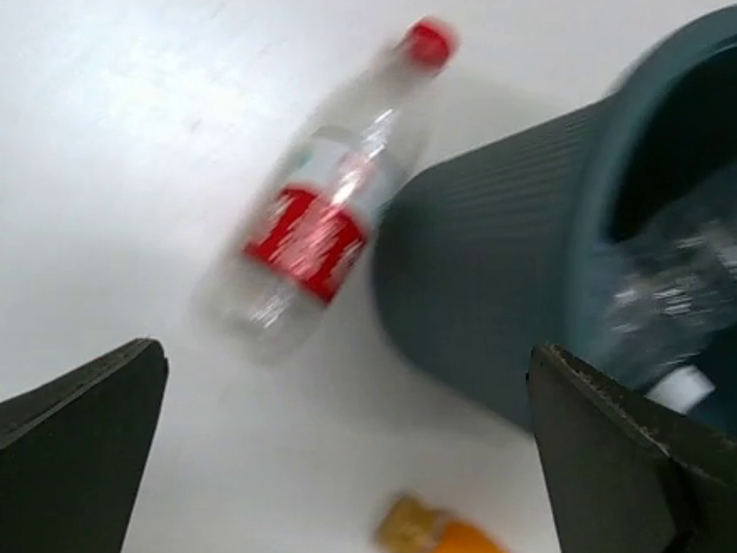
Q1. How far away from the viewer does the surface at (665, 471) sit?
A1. 80 mm

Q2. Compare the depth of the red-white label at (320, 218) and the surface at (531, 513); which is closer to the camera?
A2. the red-white label at (320, 218)

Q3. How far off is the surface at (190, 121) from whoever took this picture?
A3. 404 mm

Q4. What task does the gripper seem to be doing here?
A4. putting bottles in a bin

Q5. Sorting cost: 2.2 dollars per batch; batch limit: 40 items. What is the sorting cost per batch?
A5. The sorting cost is 2.2 dollars per batch.

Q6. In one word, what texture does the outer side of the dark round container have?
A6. ridged

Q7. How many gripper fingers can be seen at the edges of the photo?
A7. There are two gripper fingers.

